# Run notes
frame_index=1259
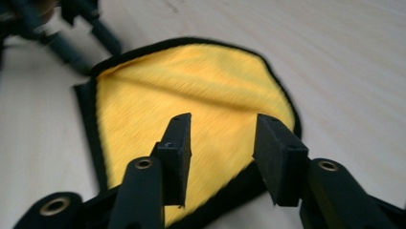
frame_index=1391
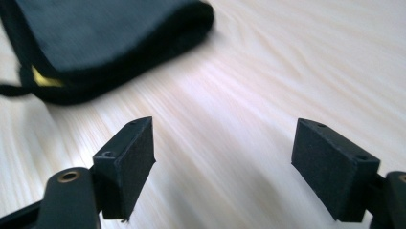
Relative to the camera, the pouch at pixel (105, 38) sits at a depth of 18.1cm.
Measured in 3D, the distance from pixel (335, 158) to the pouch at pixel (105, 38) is 18.9cm.
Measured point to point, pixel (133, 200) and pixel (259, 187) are 7.2cm apart.
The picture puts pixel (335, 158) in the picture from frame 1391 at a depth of 7.0cm.
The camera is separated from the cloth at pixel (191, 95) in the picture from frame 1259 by 20.2cm.
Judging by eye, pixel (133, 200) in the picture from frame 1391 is 7.3cm from the camera.
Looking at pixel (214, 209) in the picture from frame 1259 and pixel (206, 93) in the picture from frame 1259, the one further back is pixel (206, 93) in the picture from frame 1259.
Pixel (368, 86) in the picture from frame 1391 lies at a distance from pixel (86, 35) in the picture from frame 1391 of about 23.4cm.
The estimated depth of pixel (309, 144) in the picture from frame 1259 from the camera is 17.6cm.
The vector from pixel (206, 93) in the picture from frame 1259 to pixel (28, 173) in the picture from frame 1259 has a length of 17.2cm.
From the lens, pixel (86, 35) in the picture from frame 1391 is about 18.3cm away.
